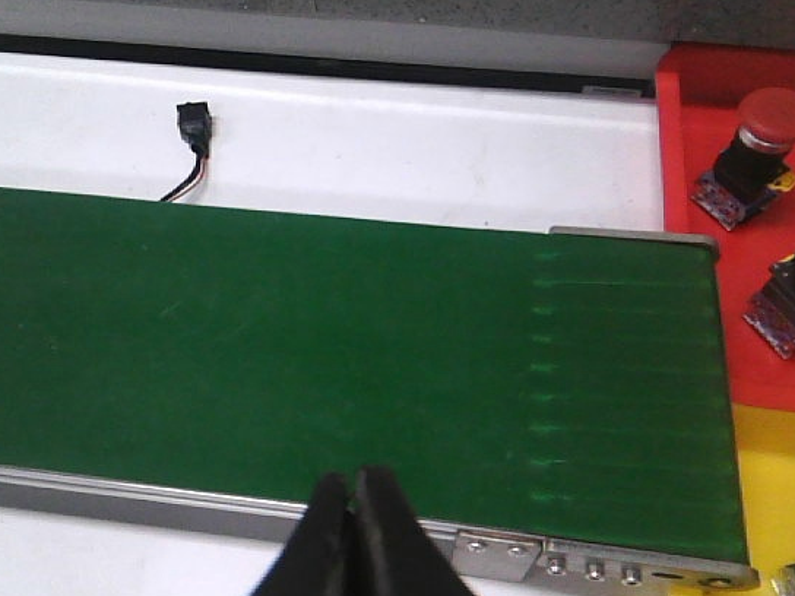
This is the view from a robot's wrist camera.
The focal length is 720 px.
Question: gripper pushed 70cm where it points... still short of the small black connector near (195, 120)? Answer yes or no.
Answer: no

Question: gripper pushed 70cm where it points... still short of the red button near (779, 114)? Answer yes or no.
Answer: no

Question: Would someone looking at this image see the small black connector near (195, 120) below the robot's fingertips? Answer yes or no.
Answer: no

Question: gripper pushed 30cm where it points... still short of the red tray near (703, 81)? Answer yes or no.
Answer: yes

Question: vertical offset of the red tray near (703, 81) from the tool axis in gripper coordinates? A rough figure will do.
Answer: up by 2in

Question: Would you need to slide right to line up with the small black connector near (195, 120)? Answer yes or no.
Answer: no

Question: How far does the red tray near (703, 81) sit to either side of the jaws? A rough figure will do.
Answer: right by 8in

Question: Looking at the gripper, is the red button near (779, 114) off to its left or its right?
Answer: right

